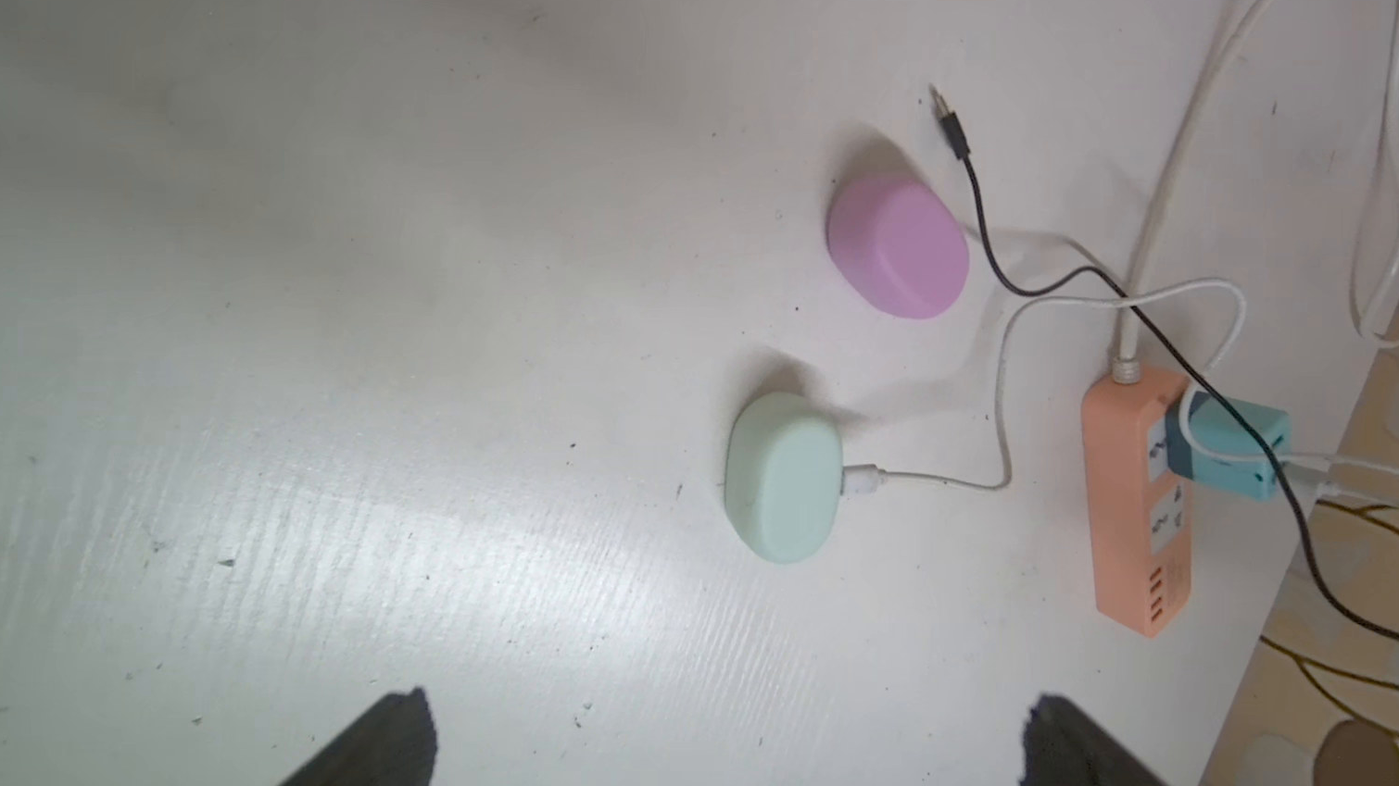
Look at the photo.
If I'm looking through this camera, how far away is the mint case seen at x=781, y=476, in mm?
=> That's 229 millimeters.
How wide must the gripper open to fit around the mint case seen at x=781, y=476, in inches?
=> I'd say 1.8 inches.
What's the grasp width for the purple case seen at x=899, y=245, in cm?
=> It's about 4.3 centimeters across.
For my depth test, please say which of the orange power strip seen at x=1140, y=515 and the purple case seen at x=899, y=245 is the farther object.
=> The orange power strip is further away.
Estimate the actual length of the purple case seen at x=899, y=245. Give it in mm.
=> 63 millimeters or so.
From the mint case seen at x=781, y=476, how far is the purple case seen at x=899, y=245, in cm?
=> My estimate is 8.9 centimeters.
